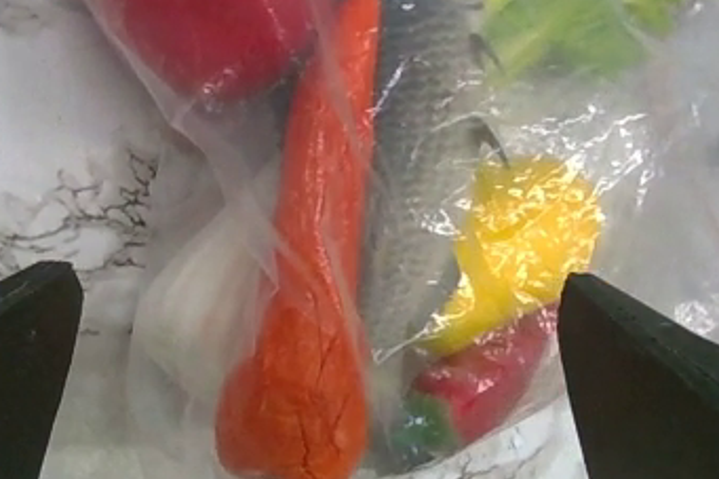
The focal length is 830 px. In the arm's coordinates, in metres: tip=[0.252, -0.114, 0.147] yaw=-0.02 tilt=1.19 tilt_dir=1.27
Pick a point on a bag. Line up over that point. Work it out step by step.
Bag: at (445, 100)
Where the gripper would land: (81, 330)
Error right in the image ~ 0.087 m
Error up in the image ~ 0.071 m
Image right, in the arm's axes = (cos(yaw), sin(yaw)) = (cos(-0.02), sin(-0.02)) = (1.000, -0.020)
Image up, in the arm's axes = (-sin(yaw), cos(yaw)) = (0.020, 1.000)
Move = error right * image right + error up * image up = 0.087 * (1.000, -0.020) + 0.071 * (0.020, 1.000) = (0.088, 0.069) m
Target = tip + move = (0.252, -0.114) + (0.088, 0.069) = (0.340, -0.045) m
Length of the move = sqrt(0.088**2 + 0.069**2) = 0.112 m
Already lined up (within 0.02 m)? 0.112 >= 0.02, so no
